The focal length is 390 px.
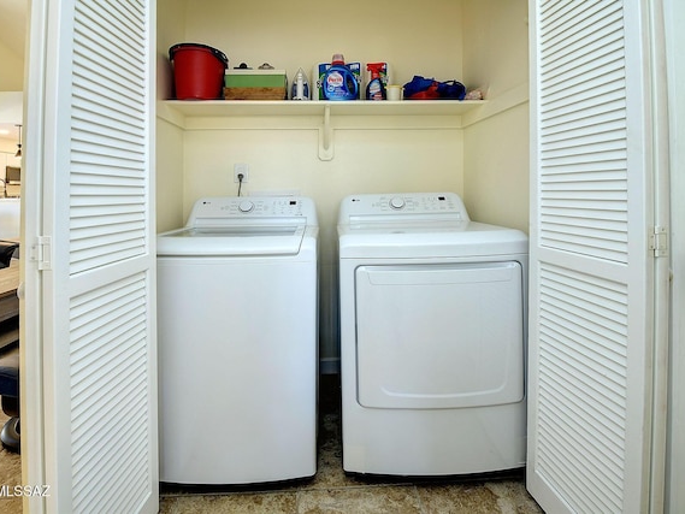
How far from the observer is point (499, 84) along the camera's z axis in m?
1.90

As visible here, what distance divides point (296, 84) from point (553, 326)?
161 centimetres

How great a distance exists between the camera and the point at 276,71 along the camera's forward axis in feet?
6.50

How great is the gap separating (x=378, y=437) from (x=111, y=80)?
1384 millimetres

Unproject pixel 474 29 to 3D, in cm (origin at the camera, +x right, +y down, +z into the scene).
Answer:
(71, -123, 215)

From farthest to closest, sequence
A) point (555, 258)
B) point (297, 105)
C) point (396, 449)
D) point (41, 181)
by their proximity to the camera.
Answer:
point (297, 105) > point (396, 449) > point (555, 258) > point (41, 181)

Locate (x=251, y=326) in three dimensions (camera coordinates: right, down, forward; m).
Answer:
(-0.31, 0.24, 1.32)

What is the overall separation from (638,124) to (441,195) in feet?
3.77

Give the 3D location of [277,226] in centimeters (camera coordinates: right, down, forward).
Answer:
(-32, -15, 191)

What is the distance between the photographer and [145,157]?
118cm

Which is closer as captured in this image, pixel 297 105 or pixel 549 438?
pixel 549 438

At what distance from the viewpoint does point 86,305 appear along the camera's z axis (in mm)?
912

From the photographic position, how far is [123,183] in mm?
1061

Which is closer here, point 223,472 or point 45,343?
point 45,343

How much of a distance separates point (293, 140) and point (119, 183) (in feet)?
4.37

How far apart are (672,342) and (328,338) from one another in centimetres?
168

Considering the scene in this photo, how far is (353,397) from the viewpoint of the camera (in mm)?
1411

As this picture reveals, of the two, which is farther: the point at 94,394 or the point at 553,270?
the point at 553,270

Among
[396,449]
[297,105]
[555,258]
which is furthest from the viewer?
[297,105]

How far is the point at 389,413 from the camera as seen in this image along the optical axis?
141 centimetres

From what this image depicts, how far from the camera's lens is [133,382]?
112 cm

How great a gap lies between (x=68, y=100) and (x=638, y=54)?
1.25m

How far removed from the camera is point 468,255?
1379mm
